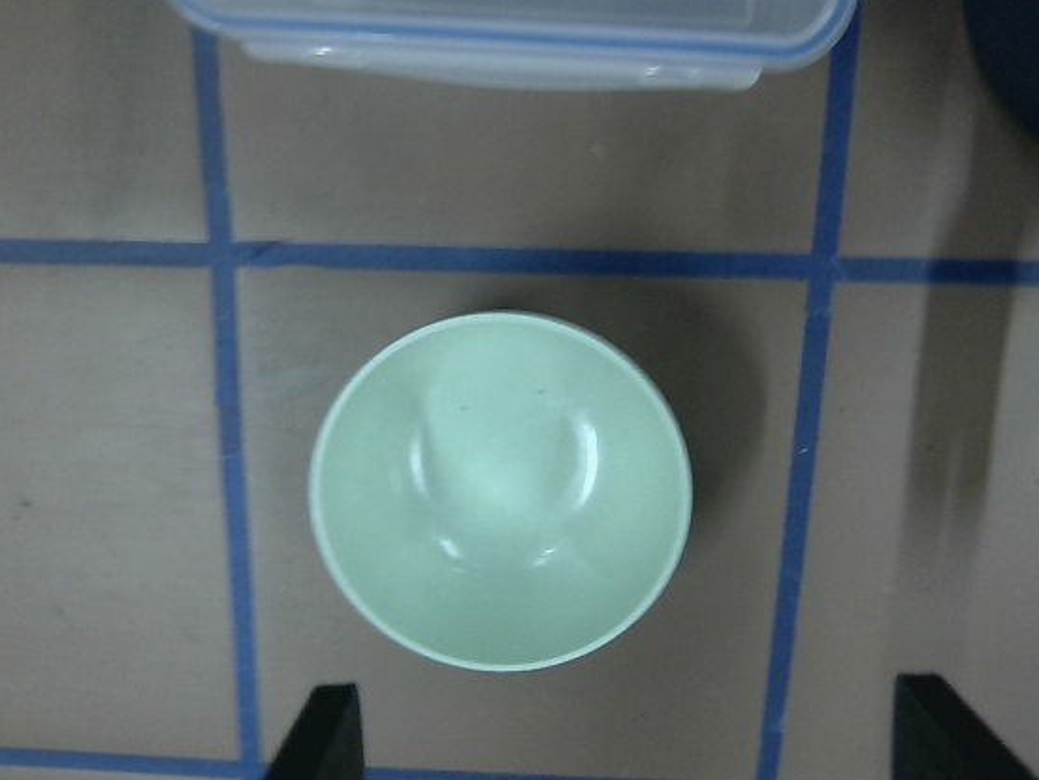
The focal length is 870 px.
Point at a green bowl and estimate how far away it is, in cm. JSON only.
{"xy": [501, 471], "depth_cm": 35.6}
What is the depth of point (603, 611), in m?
0.330
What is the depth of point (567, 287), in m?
0.343
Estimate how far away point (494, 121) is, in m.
0.328
